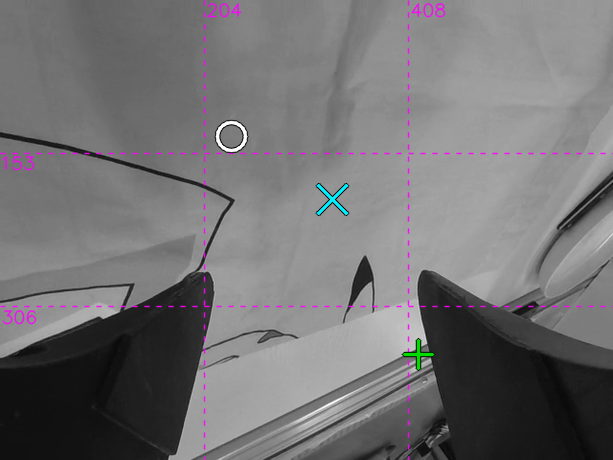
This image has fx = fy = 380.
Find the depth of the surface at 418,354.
Around 19.3 inches

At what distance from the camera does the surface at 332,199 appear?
Around 8.4 inches

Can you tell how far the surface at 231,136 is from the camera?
Around 6.3 inches

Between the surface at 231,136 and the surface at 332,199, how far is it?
Around 3.0 inches

